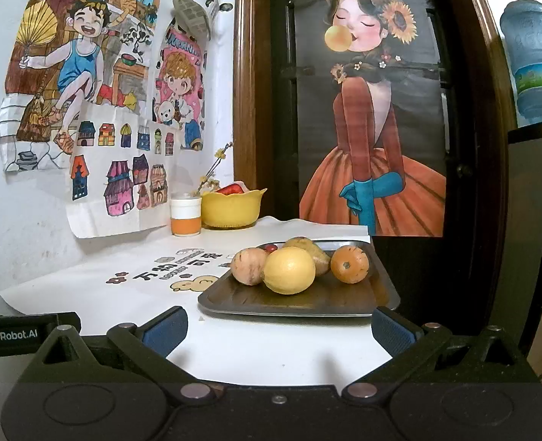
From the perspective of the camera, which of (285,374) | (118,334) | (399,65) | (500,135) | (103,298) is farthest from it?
(399,65)

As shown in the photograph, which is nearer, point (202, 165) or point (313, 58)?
point (202, 165)

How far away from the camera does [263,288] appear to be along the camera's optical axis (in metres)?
0.341

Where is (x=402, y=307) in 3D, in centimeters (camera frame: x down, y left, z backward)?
(36.1, -56.1, -107.8)

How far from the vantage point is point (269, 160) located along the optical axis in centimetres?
104.7

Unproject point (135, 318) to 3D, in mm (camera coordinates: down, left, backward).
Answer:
(98, 139, -257)

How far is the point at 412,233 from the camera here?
1.032 m

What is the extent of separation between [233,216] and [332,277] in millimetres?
437

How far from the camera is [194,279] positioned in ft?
1.253

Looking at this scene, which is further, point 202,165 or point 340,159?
point 340,159

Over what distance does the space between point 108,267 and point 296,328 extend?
0.350m

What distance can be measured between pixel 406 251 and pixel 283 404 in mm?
1137

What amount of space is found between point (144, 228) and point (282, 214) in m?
0.641

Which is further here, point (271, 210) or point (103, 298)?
point (271, 210)

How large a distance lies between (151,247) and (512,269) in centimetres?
98.2

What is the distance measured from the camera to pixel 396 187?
1023mm

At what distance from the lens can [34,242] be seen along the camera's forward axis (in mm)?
340

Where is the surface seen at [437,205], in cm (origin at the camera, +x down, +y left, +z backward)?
(-6.7, -65.6, -99.3)

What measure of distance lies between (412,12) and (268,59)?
694 mm

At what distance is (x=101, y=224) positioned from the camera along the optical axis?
47.8 cm

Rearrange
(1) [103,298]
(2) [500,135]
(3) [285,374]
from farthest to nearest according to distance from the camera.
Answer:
(2) [500,135] > (1) [103,298] > (3) [285,374]

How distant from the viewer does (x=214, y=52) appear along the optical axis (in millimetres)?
877

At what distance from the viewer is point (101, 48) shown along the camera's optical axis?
16.72 inches
